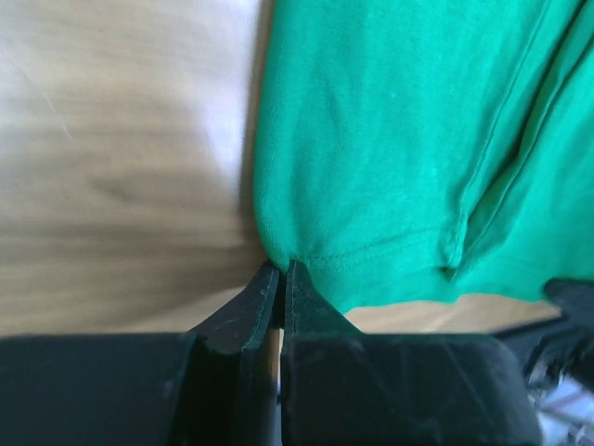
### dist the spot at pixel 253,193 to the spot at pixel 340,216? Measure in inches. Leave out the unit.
1.5

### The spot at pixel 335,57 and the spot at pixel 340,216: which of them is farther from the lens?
spot at pixel 340,216

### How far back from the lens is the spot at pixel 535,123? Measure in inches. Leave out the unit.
6.8

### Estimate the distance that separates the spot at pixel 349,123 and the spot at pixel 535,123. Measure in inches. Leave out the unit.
4.1

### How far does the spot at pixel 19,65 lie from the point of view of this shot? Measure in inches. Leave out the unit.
3.3

